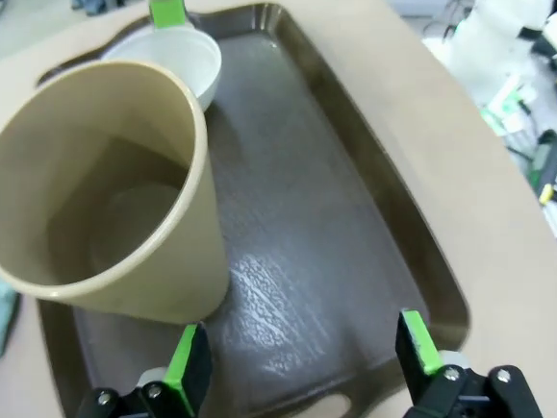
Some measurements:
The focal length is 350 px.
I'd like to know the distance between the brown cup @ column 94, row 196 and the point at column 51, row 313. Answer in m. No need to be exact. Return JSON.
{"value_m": 0.11}
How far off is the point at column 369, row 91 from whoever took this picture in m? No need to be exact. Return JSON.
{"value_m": 0.33}
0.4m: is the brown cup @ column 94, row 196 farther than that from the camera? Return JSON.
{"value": false}
